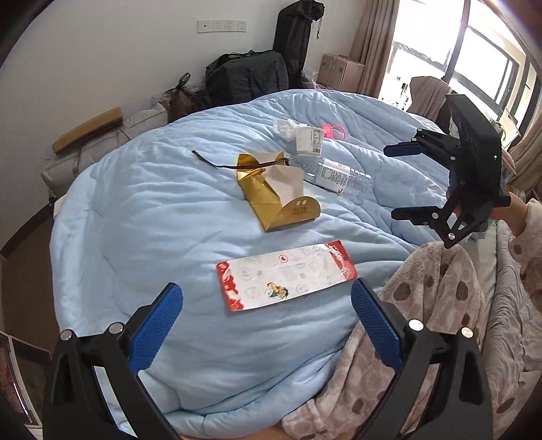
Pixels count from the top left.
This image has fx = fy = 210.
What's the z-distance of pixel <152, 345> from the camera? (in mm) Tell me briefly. Pixel <152, 345> sits 72 mm from the camera.
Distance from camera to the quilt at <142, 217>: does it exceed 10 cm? yes
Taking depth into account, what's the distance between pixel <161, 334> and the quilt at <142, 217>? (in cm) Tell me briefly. Straight-line distance, pixel <161, 334> to the quilt at <142, 217>: 23.9 cm.
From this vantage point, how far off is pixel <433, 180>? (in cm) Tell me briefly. Pixel <433, 180> appears at a camera distance of 47.2 cm.
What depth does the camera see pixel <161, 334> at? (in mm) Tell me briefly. Pixel <161, 334> lies at roughly 81 mm from the camera.
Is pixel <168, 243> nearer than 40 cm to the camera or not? yes
